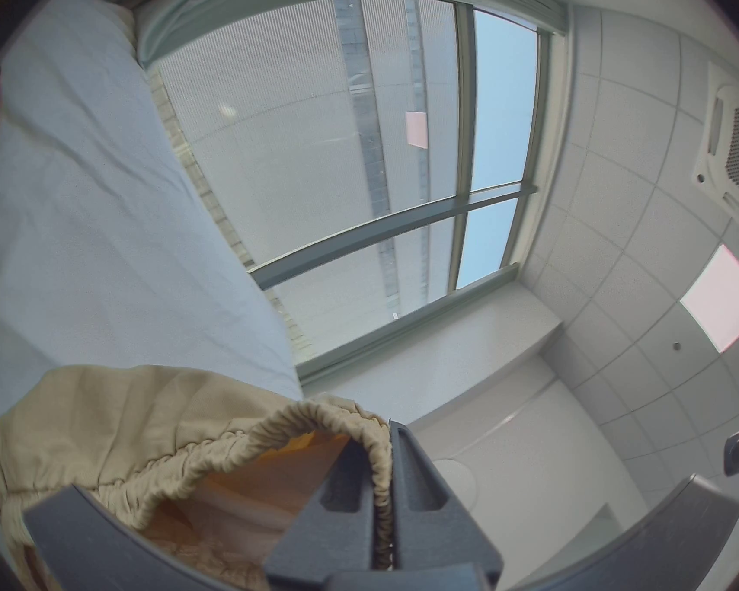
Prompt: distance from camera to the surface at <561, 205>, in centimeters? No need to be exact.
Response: 165 cm

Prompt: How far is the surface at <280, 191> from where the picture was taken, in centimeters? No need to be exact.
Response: 115 cm

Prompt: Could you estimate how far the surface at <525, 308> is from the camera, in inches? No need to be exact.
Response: 91 in

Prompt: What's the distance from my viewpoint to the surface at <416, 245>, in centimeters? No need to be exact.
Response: 179 cm

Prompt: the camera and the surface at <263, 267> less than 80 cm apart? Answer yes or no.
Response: no

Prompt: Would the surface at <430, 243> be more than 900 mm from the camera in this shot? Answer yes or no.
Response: yes

